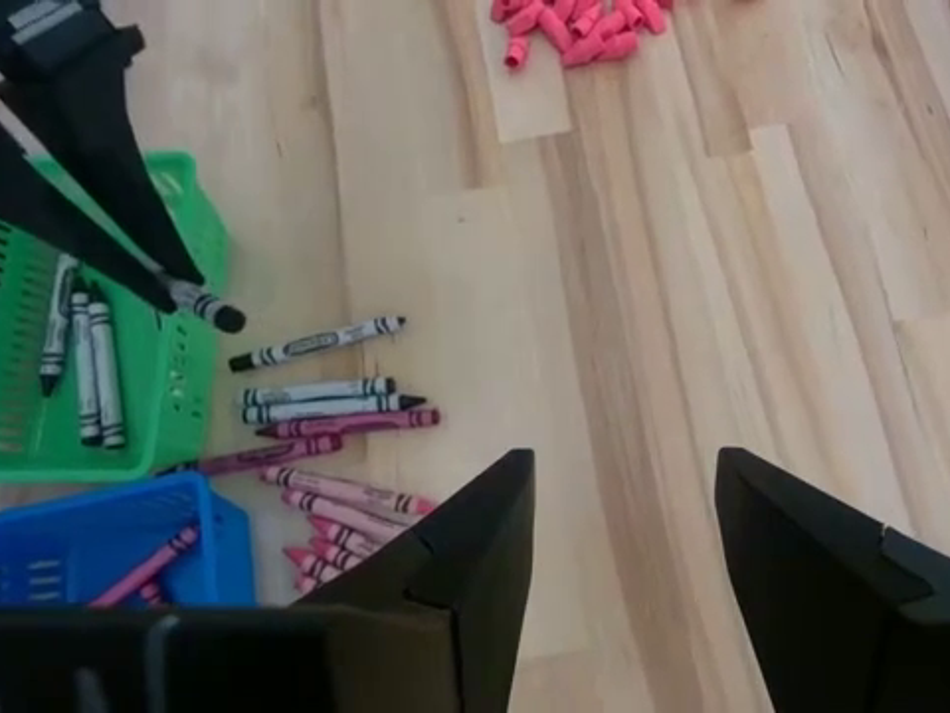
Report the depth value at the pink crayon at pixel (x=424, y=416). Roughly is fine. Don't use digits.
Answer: Thirty-two centimetres
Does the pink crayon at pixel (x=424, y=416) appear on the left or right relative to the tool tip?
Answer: Left
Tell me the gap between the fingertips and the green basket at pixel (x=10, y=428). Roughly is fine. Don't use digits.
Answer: Thirty-five centimetres
